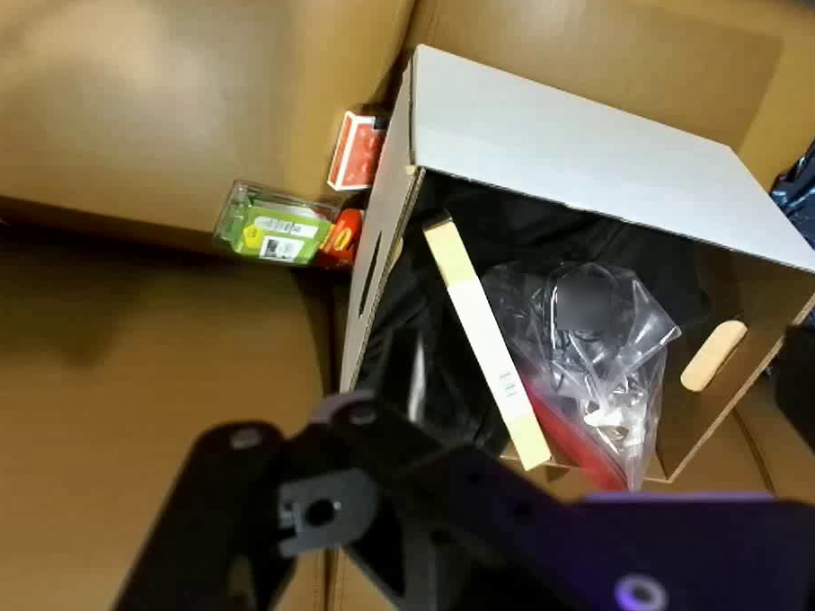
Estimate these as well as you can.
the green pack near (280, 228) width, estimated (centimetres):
12
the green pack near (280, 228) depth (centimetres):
76
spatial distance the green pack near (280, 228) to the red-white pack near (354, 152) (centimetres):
12
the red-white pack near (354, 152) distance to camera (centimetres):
74
